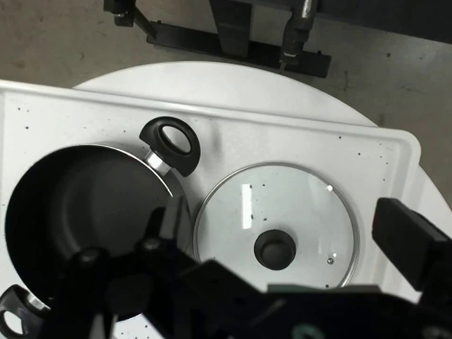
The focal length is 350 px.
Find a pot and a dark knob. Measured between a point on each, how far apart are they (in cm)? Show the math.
Pot: pixel (87, 194), depth ≈ 56.8 cm
Dark knob: pixel (274, 244), depth ≈ 47.1 cm
Gap in the image plane ≈ 29.6 cm
Depth gap = 56.8 - 47.1 = 9.7 cm
Straight-line distance = √(gap in the image plane² + depth gap²) = √(29.6² + 9.7²) = 31.1 cm
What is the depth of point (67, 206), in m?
0.570
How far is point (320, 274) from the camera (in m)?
0.533
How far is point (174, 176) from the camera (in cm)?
49.1
